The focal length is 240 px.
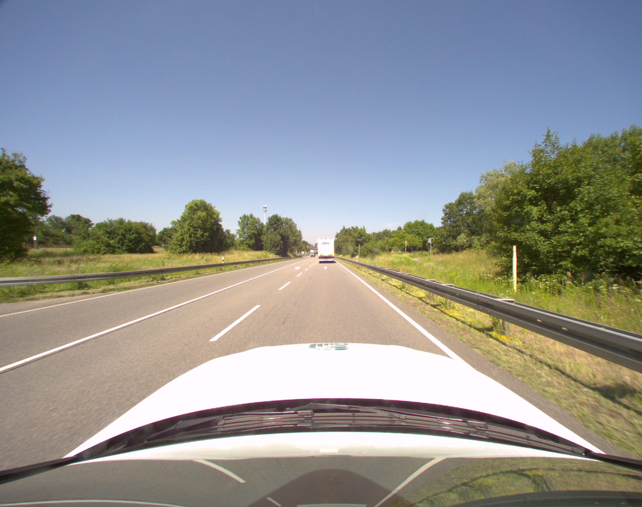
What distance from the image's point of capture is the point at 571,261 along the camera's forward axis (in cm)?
870

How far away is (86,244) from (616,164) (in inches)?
2983

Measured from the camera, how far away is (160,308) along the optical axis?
22.5ft

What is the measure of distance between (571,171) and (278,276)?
1489 centimetres

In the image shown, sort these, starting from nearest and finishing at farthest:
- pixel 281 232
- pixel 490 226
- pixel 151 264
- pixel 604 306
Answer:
1. pixel 604 306
2. pixel 490 226
3. pixel 151 264
4. pixel 281 232

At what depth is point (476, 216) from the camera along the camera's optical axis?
4048 cm

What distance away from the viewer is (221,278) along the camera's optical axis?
15.3 metres

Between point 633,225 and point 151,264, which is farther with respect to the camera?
point 151,264

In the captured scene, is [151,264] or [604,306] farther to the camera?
[151,264]

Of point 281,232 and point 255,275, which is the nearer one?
point 255,275

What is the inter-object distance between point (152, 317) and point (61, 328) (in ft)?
5.06

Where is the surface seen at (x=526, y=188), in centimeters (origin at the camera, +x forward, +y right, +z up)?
(975, 817, 253)

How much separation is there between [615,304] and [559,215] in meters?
4.76

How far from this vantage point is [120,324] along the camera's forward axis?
5221 millimetres

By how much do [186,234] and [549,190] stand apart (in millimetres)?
45288

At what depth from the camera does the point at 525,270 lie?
932 centimetres

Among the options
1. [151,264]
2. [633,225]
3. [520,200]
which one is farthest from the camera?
[151,264]

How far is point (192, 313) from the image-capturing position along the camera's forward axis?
6.23m

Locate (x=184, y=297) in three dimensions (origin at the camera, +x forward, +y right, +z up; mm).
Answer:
(8484, -4965, -1601)

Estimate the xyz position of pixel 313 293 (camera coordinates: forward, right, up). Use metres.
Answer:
(9.10, -0.46, -1.54)

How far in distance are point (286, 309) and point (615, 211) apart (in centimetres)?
1168

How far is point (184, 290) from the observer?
398 inches

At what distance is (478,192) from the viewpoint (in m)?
35.8
